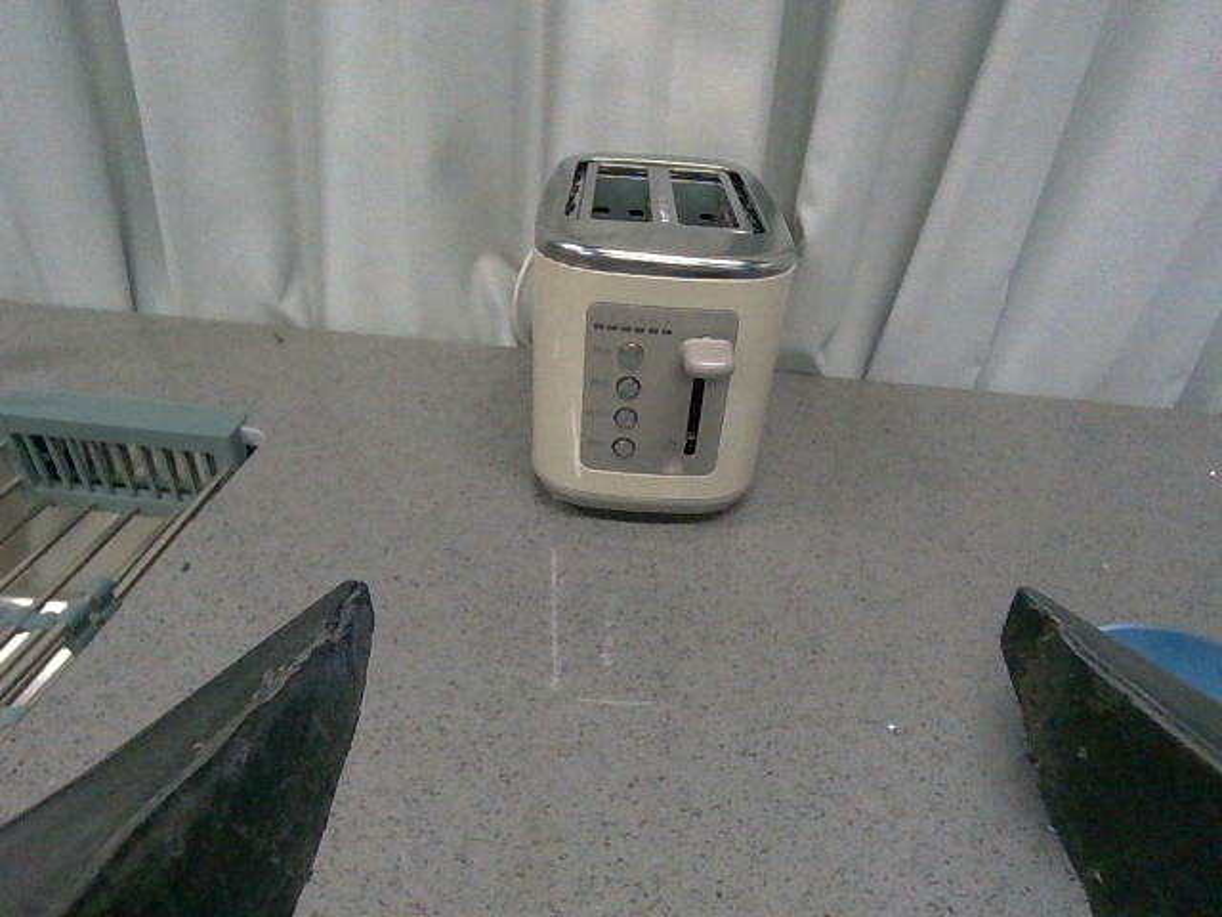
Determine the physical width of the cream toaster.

5.7 inches

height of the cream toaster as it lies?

7.5 inches

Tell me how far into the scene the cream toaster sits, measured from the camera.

16.2 inches

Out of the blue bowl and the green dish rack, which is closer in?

The blue bowl

